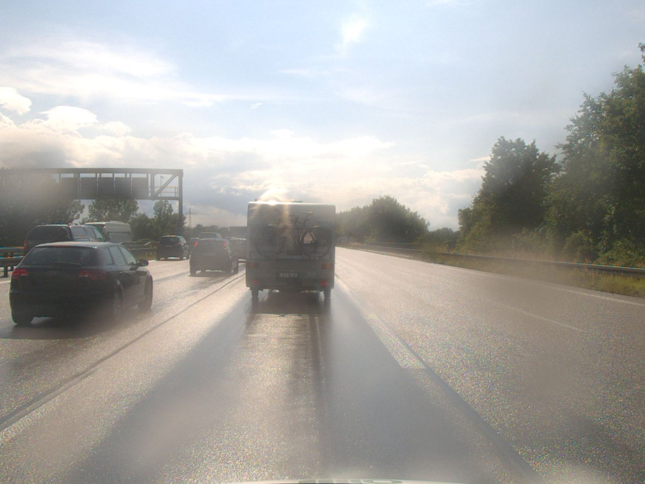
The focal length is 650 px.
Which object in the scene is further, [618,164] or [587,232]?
[587,232]

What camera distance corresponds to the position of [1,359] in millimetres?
8066

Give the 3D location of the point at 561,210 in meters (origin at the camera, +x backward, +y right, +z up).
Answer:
(-36.17, 13.22, 1.65)

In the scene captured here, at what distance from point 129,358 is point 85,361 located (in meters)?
0.53

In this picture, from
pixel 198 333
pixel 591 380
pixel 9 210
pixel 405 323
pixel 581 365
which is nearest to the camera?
pixel 591 380

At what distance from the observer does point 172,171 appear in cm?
6478

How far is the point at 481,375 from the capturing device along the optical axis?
7.51 m

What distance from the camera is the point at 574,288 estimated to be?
22020 mm

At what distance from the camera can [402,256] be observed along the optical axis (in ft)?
214

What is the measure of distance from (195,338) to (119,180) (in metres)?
59.1

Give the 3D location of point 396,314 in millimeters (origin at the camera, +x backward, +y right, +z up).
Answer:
(-13522, 1541, -1436)

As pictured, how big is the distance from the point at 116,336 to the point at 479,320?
674 centimetres

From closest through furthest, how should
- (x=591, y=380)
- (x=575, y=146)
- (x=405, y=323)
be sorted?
1. (x=591, y=380)
2. (x=405, y=323)
3. (x=575, y=146)

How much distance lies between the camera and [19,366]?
768 cm

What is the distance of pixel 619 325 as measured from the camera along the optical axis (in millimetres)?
12141

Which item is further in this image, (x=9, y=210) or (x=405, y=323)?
(x=9, y=210)

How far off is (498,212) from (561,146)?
1223 centimetres

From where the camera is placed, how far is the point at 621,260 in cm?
2646

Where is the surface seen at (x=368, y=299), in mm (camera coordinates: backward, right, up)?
(-16861, 1191, -1418)

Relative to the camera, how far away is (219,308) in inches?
564

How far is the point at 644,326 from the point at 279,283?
7769 millimetres

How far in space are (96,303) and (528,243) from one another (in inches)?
1294
